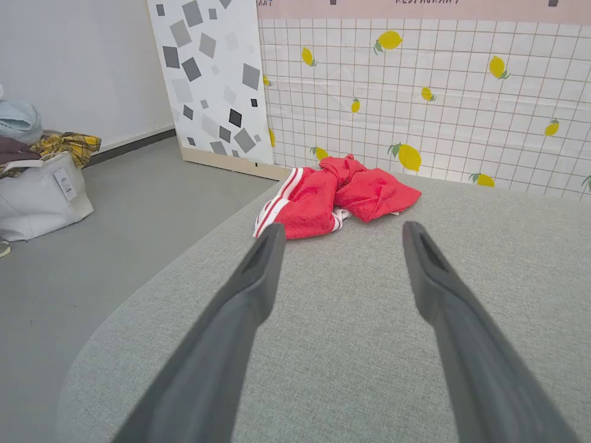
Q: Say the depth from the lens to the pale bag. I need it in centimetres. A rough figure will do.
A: 104 centimetres
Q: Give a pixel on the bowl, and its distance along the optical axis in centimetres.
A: not in frame
